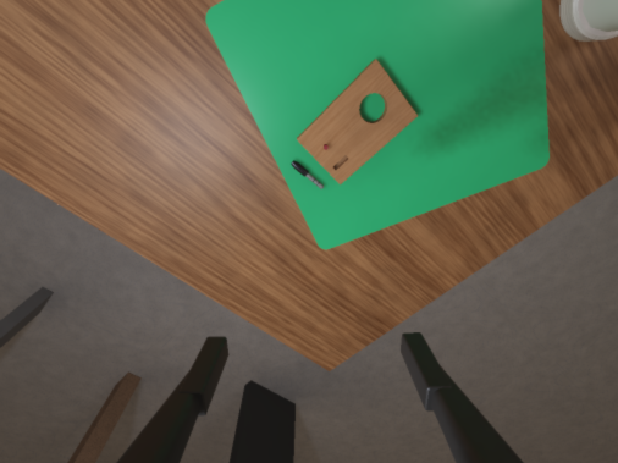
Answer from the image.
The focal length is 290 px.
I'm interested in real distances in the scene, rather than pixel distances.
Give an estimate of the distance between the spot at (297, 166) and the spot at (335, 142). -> 6cm
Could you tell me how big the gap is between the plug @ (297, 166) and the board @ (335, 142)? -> 2cm
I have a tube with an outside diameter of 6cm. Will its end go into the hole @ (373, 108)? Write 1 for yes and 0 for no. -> 0
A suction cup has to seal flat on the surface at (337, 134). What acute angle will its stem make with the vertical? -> 0 degrees
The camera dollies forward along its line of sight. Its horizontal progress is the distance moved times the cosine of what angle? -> 61 degrees
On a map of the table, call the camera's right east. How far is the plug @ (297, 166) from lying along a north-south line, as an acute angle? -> 49 degrees
